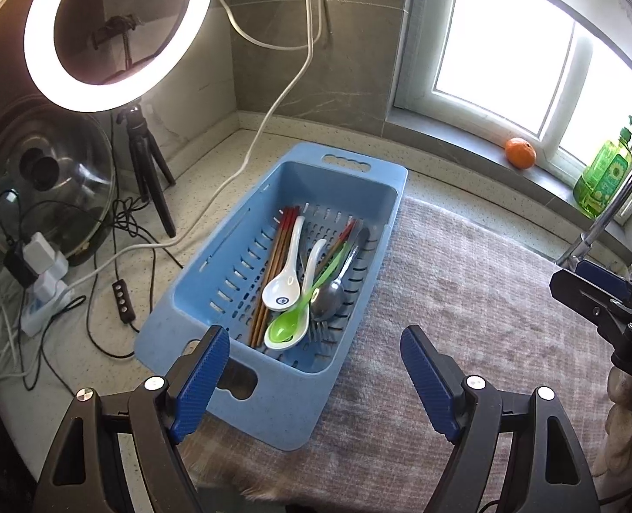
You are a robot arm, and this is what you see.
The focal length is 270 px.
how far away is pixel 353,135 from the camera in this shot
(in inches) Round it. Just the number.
20
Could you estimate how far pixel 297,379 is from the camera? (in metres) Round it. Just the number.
0.19
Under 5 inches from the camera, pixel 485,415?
yes
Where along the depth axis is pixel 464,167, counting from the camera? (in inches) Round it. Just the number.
18
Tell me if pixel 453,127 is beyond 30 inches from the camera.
no
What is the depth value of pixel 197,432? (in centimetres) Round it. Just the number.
21
